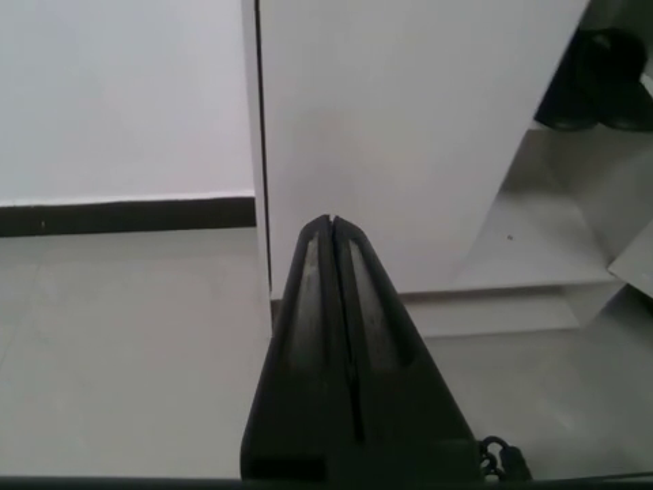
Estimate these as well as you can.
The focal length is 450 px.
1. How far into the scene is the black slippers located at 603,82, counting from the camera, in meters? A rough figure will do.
0.58 meters
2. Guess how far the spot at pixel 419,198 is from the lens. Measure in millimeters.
517 millimeters
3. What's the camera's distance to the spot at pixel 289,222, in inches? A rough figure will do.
20 inches
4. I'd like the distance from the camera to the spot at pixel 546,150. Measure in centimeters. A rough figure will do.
85 centimeters
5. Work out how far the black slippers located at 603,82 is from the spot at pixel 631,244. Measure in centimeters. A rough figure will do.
24 centimeters
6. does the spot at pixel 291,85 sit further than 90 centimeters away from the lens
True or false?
false
